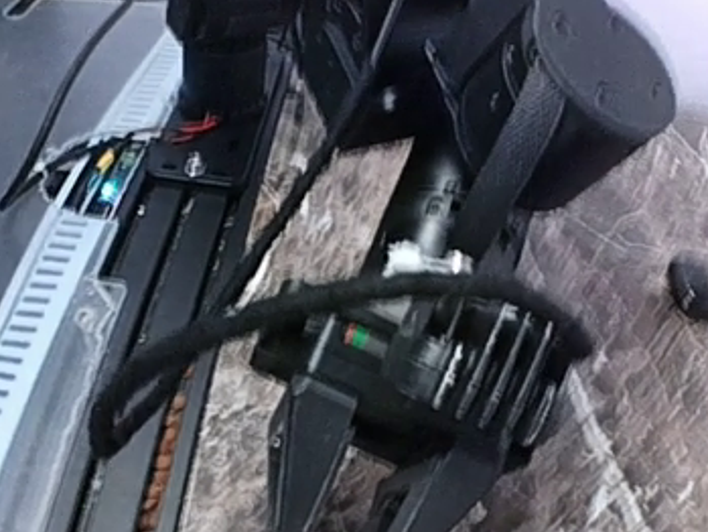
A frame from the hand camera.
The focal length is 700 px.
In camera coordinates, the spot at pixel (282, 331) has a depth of 22.4 centimeters.
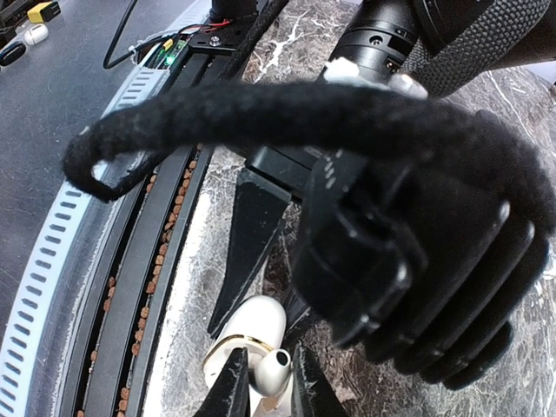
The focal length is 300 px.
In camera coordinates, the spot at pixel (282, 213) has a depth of 10.3 centimeters.
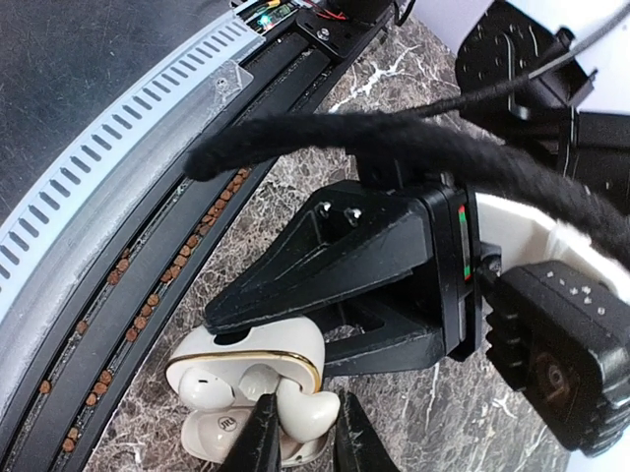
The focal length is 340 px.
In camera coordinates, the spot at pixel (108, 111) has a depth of 20.4 centimeters.
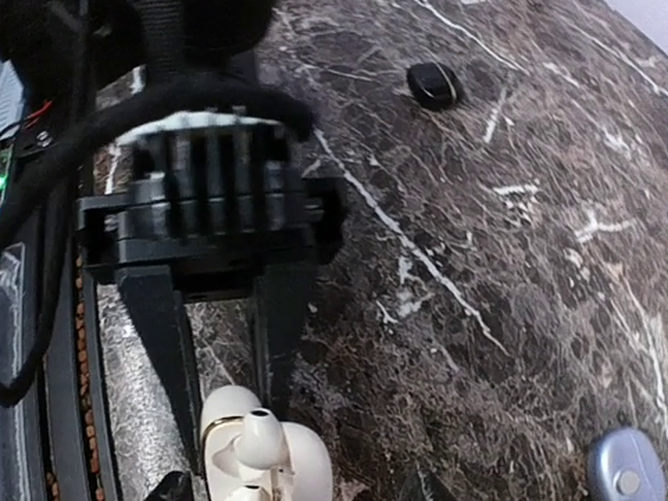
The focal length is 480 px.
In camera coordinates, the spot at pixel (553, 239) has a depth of 32.8 centimeters.
